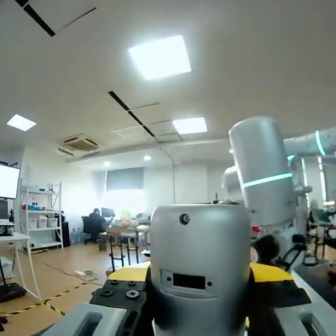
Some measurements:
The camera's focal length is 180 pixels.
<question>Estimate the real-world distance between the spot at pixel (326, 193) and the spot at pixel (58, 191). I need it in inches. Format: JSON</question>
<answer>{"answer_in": 288.6}</answer>
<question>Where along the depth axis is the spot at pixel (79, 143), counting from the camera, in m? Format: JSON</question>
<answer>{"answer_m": 4.054}</answer>
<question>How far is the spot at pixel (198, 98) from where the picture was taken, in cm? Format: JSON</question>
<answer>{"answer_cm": 258.9}</answer>
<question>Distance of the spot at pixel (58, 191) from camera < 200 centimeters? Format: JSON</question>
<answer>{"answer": false}</answer>
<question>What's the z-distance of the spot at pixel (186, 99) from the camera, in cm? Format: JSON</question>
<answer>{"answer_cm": 262.4}</answer>
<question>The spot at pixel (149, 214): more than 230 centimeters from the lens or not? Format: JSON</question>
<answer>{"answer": true}</answer>
